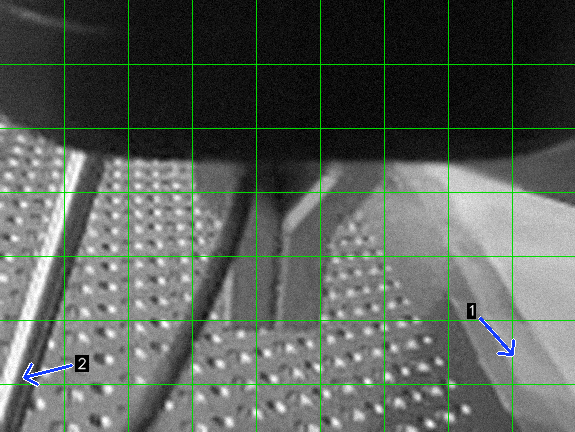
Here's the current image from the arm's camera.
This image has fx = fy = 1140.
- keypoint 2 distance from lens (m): 0.242
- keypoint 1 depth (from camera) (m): 0.514
